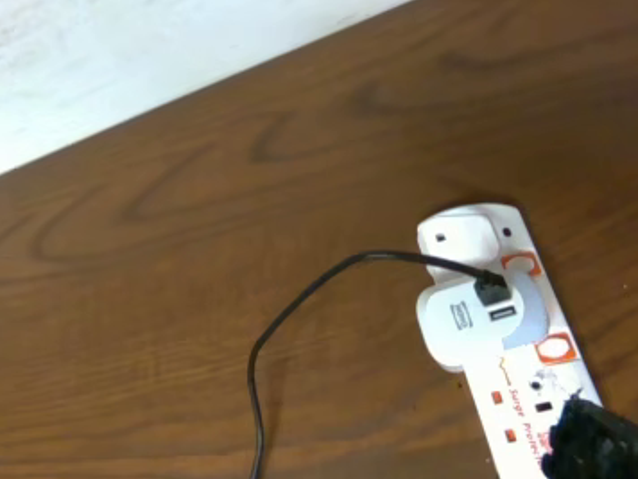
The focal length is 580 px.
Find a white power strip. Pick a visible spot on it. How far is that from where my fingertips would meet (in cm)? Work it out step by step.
Where the fingertips would meet: pixel (237, 473), depth ~ 9.5 cm
White power strip: pixel (504, 341), depth ~ 32.4 cm
Ahead = object depth - fingertip depth = 32.4 - 9.5 = 22.9 cm
Right of the fingertips ~ 14.9 cm
Down from the fingertips ~ 1.1 cm
Straight-line distance = sqrt(ahead**2 + right**2 + down**2) = sqrt(22.9**2 + 14.9**2 + 1.1**2) = 27.3 cm
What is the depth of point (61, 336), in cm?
52.1
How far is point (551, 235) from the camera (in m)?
0.384
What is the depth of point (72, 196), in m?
0.575
